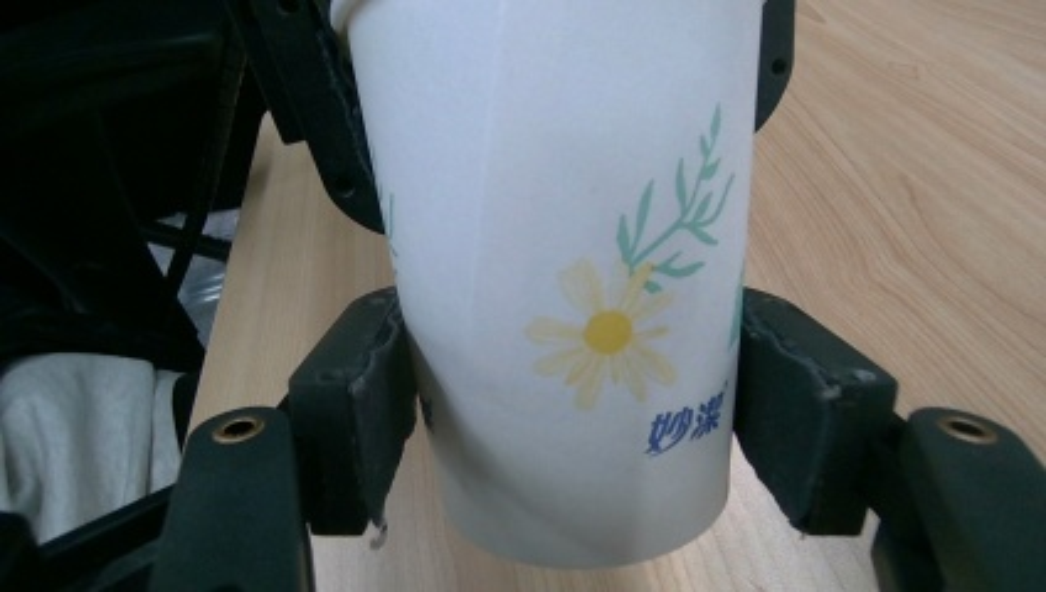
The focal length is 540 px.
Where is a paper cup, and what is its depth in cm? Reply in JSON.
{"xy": [561, 109], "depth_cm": 5.7}
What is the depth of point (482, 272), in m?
0.07
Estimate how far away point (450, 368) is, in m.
0.07
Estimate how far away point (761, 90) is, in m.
0.10
